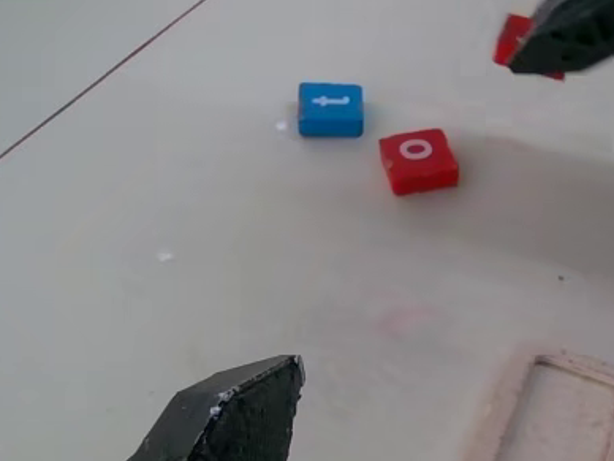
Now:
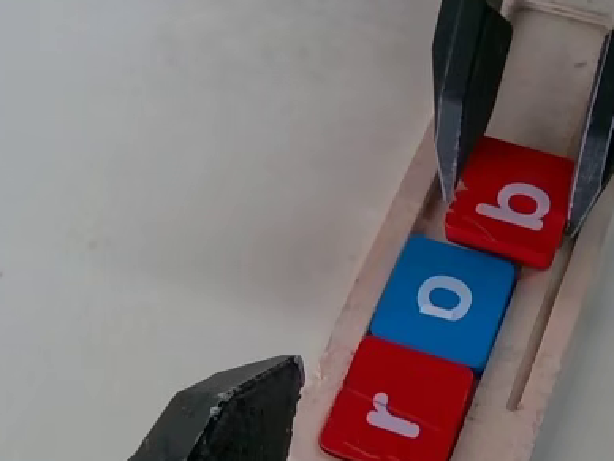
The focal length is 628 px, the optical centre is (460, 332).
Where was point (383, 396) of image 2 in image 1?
out of view
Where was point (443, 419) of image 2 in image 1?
out of view
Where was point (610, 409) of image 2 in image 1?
out of view
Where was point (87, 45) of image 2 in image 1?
[127, 349]
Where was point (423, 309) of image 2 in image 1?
out of view
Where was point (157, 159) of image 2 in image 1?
out of view
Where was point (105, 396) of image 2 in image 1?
out of view
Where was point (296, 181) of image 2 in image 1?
out of view
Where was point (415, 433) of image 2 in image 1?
out of view
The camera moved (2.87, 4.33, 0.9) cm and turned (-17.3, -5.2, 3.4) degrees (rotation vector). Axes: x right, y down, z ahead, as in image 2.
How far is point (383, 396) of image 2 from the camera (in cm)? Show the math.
In image 1: out of view, so can't triangulate
Depth ~ 15.3 cm
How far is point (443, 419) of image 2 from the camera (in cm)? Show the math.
In image 1: out of view, so can't triangulate
Depth ~ 15.1 cm
